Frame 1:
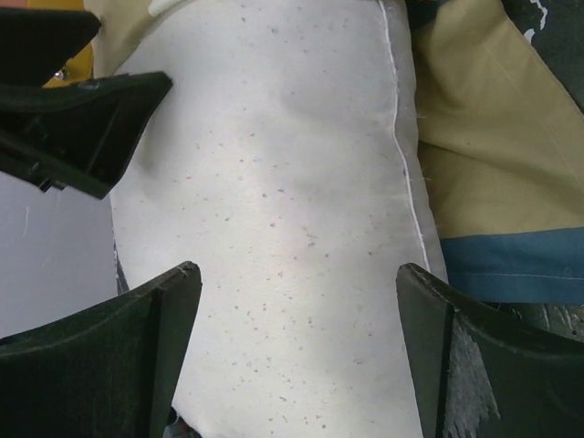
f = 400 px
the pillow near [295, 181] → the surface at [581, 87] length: 189 millimeters
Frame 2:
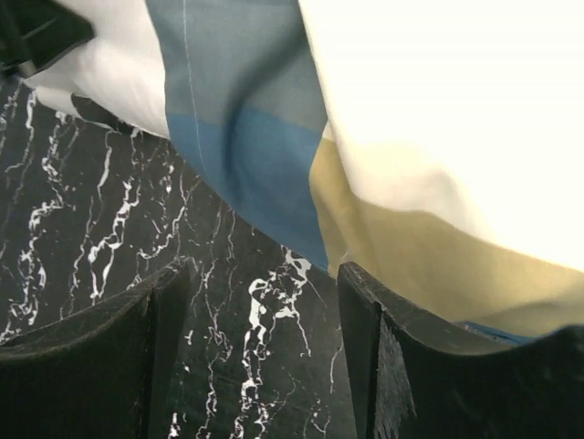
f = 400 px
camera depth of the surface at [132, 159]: 452 millimeters
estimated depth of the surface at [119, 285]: 454 millimeters
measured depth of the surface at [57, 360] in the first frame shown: 68 millimeters
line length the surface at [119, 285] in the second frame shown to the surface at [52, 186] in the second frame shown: 160 millimeters
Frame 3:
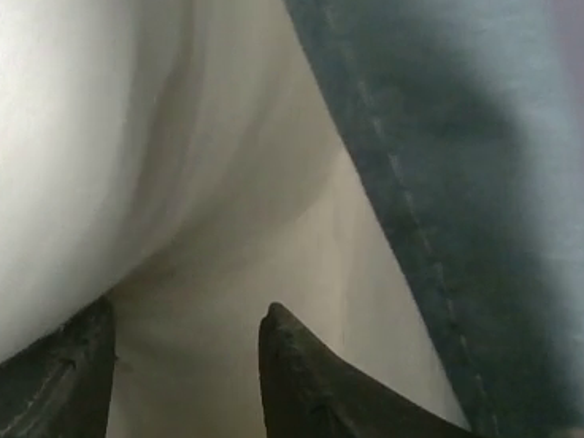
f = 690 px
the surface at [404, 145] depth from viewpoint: 110 millimeters
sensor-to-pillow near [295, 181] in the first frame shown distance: 218 millimeters
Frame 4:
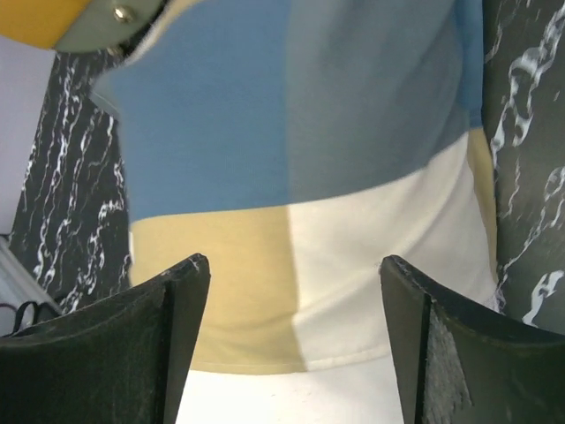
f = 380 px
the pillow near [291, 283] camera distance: 215 millimeters
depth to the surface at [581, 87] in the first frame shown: 233 millimeters
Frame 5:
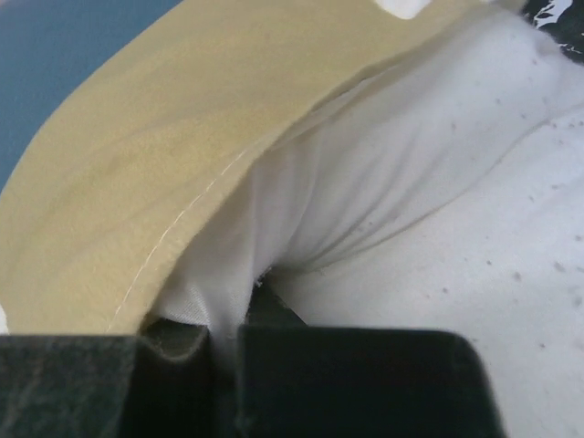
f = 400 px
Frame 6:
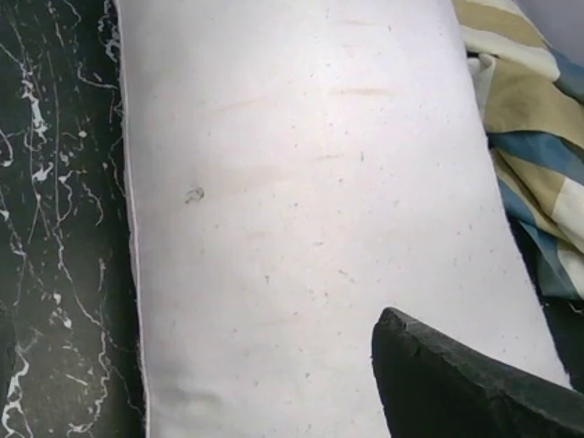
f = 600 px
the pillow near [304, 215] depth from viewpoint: 357 millimeters
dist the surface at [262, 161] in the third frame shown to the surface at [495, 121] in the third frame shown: 76 millimeters
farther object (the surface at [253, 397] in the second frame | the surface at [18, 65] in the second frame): the surface at [253, 397] in the second frame
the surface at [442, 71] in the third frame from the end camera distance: 236 millimeters
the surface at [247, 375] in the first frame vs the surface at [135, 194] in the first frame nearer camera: the surface at [247, 375] in the first frame
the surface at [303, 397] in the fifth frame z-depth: 31 millimeters
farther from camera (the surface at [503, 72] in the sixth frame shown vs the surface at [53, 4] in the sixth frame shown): the surface at [503, 72] in the sixth frame shown
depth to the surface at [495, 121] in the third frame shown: 105 millimeters
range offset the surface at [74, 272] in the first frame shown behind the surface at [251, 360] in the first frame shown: 631 millimeters
